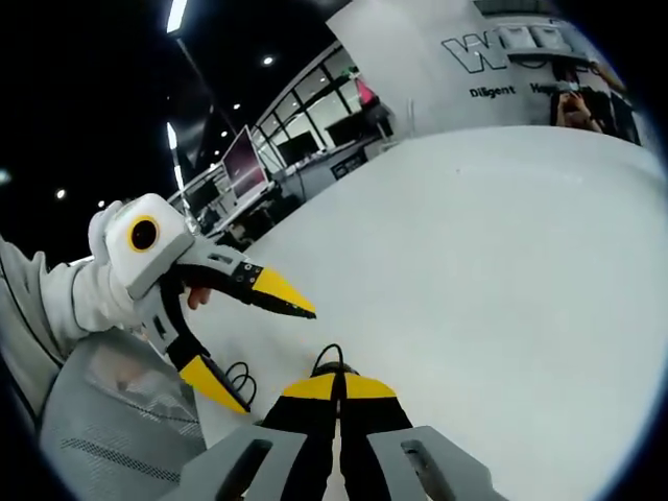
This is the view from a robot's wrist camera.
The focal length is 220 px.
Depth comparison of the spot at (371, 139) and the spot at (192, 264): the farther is the spot at (371, 139).
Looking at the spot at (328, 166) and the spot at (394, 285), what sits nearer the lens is the spot at (394, 285).
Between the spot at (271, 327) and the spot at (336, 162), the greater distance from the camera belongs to the spot at (336, 162).
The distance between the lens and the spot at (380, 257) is 10.6in.
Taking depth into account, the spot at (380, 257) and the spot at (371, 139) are 90.3in apart.
